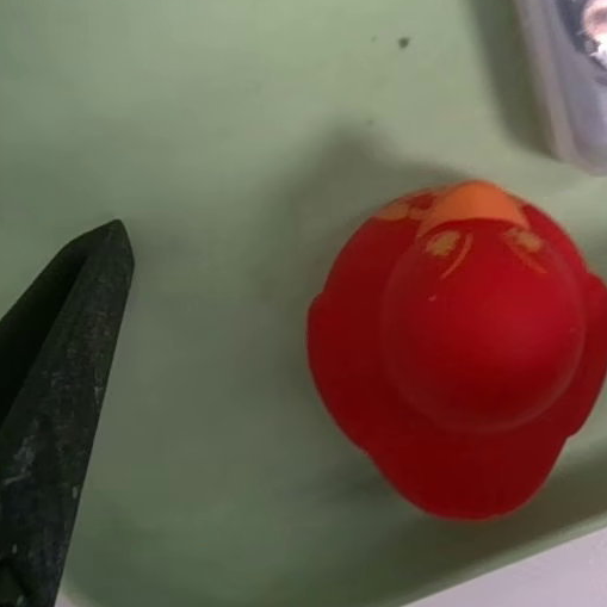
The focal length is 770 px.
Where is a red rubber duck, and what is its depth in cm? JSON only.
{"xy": [463, 310], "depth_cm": 8.7}
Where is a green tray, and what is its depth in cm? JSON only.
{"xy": [55, 42], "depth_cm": 11.5}
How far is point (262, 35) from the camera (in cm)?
11.6
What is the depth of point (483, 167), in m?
0.12
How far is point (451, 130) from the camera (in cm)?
12.2
